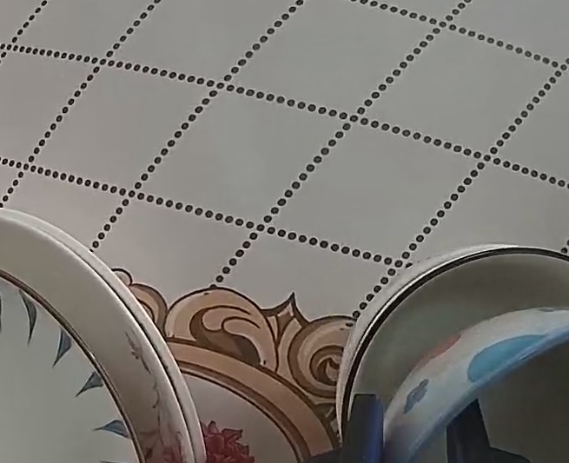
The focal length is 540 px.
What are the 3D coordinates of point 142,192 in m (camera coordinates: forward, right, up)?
(0.238, -0.065, 0.018)

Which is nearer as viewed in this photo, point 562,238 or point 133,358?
point 133,358

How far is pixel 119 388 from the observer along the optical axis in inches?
7.57

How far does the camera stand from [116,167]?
0.239 metres

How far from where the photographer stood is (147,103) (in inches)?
9.36

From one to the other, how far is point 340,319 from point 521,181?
103mm

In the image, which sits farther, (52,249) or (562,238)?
(562,238)

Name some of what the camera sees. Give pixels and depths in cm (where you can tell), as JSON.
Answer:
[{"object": "bowl", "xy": [546, 367]}, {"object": "round table", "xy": [320, 71], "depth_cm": 23.1}]

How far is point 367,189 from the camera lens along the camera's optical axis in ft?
0.752

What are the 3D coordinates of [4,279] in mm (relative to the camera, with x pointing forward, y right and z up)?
(194, -115, -16)

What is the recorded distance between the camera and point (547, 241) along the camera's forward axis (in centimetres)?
22.2

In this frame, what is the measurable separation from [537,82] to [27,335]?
0.258 m

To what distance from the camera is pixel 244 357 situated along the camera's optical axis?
0.233 m

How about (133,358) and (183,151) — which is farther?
(183,151)

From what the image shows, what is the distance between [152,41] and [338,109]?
9.5 centimetres

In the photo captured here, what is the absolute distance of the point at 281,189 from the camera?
23.2 centimetres

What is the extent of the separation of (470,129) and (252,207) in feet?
0.336

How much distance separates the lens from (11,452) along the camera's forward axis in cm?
22.3
